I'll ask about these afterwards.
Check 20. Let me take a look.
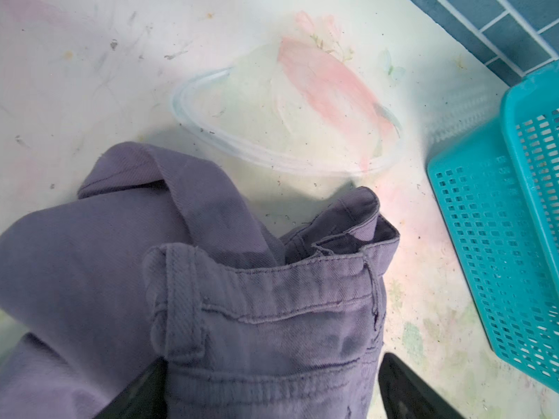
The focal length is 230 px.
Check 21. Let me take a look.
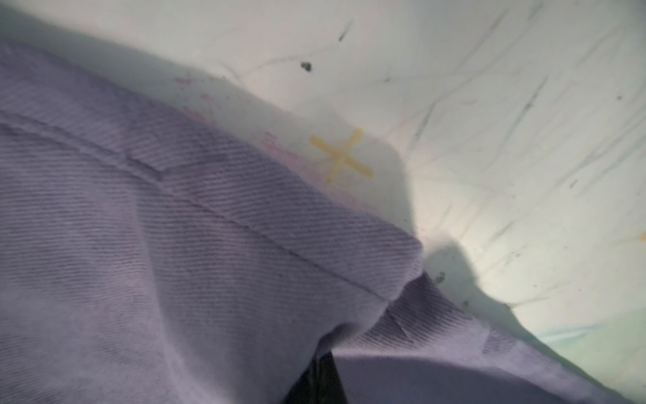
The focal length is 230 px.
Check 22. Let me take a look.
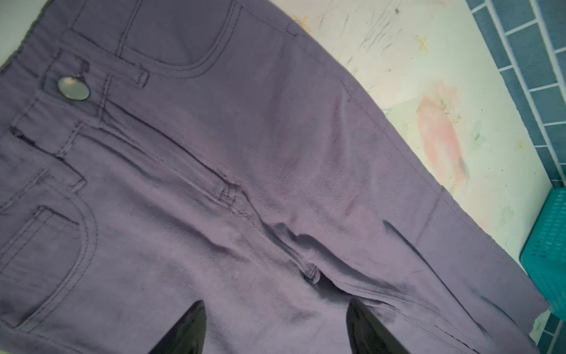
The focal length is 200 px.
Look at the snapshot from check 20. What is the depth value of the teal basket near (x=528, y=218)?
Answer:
23.4 cm.
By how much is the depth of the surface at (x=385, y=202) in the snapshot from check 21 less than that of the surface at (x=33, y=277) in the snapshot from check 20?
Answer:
2.6 cm.
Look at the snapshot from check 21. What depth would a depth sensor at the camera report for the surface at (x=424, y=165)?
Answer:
8.0 cm.
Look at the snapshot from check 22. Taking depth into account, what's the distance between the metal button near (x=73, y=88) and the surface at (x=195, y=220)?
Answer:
14.0 cm.
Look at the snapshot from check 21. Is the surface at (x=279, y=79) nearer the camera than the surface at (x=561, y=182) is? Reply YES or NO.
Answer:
YES.
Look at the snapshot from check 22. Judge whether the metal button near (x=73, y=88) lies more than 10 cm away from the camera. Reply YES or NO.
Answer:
YES.
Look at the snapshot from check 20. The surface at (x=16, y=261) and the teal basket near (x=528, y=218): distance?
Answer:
39.5 cm.
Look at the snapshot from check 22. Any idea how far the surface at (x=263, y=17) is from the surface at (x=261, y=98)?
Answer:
7.6 cm.
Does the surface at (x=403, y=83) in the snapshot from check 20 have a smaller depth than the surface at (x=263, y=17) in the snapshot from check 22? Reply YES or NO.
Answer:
NO.
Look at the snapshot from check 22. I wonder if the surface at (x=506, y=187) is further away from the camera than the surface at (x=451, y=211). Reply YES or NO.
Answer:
YES.
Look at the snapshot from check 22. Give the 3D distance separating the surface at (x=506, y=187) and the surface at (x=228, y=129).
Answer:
58.5 cm.
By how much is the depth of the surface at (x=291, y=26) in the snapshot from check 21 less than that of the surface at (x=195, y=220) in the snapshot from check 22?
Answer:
14.1 cm.
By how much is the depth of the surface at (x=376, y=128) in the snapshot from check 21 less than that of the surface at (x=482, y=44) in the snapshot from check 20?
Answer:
32.3 cm.
